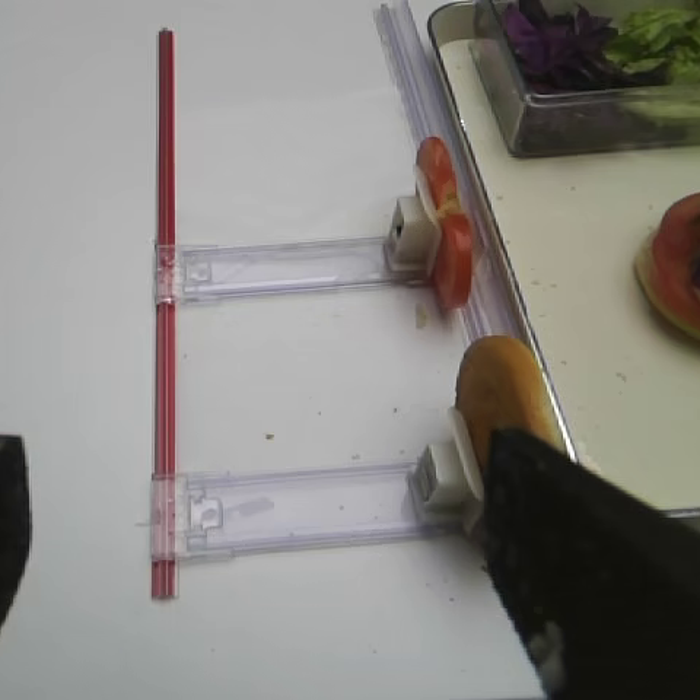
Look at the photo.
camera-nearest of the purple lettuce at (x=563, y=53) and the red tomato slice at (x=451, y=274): red tomato slice
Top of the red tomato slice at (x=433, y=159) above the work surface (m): 0.059
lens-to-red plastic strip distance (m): 0.314
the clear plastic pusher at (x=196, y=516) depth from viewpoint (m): 0.330
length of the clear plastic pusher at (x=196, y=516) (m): 0.124
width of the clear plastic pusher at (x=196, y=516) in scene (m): 0.035
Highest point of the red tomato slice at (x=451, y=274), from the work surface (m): 0.057
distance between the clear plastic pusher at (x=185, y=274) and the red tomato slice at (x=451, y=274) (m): 0.147
